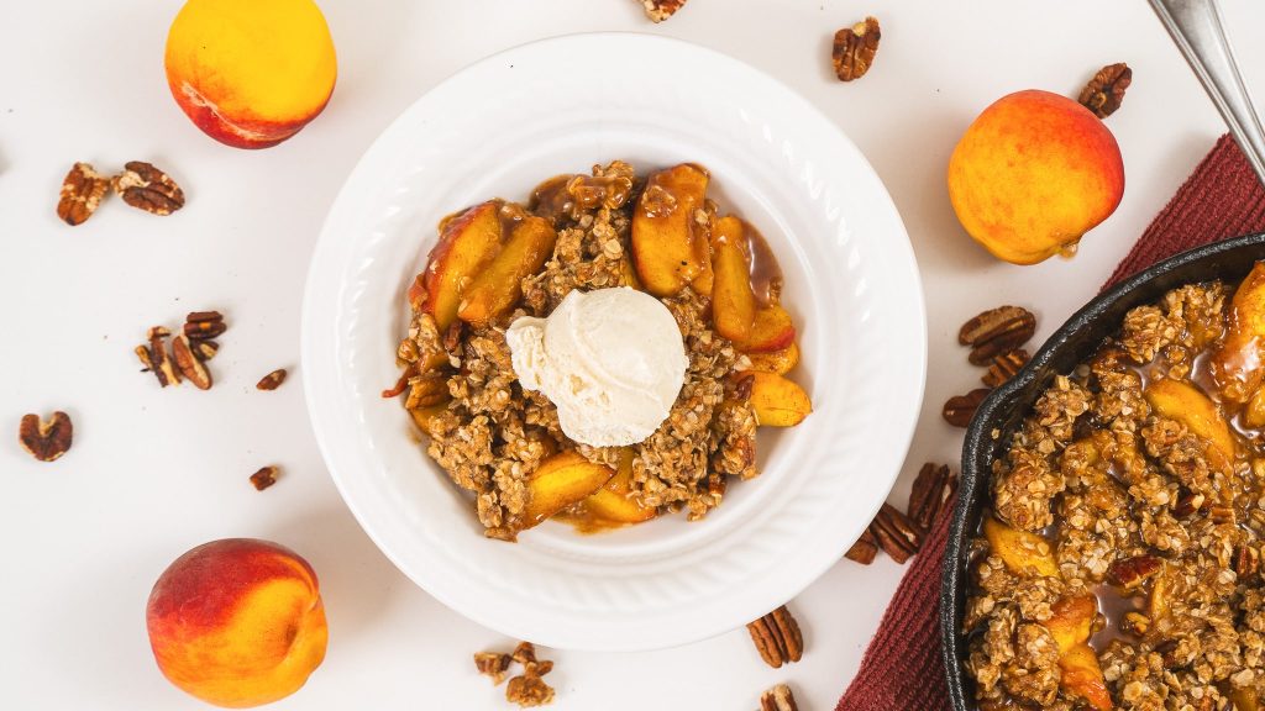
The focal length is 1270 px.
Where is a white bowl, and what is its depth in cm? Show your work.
Position in the image: (752, 182)
Edge pixels: (455, 80), (788, 596)
Span in pixels = √((788 − 455)² + (596 − 80)²) = 614 px
Physical span ≈ 23.1 cm
Depth = focal length × physical span ÷ span in pixels = 1270 × 23.1 ÷ 614 = 47.8 cm
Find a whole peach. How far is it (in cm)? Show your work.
Position in the image: (237, 622)
Edge pixels: (146, 619), (325, 625)
Span in pixels = √((325 − 146)² + (625 − 619)²) = 179 px
Physical span ≈ 6.9 cm
Depth = focal length × physical span ÷ span in pixels = 1270 × 6.9 ÷ 179 = 49.0 cm
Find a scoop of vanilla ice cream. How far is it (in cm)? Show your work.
Position in the image: (602, 363)
Edge pixels: (505, 332), (680, 389)
Span in pixels = √((680 − 505)² + (389 − 332)²) = 184 px
Physical span ≈ 6.4 cm
Depth = focal length × physical span ÷ span in pixels = 1270 × 6.4 ÷ 184 = 44.2 cm
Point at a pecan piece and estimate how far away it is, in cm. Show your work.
Position in the image: (996, 333)
Edge pixels: (962, 345), (1035, 316)
Span in pixels = √((1035 − 962)² + (345 − 316)²) = 79 px
Physical span ≈ 3.2 cm
Depth = focal length × physical span ÷ span in pixels = 1270 × 3.2 ÷ 79 = 51.4 cm
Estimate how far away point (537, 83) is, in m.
0.473
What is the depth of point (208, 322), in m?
0.520
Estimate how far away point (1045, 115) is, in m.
0.482
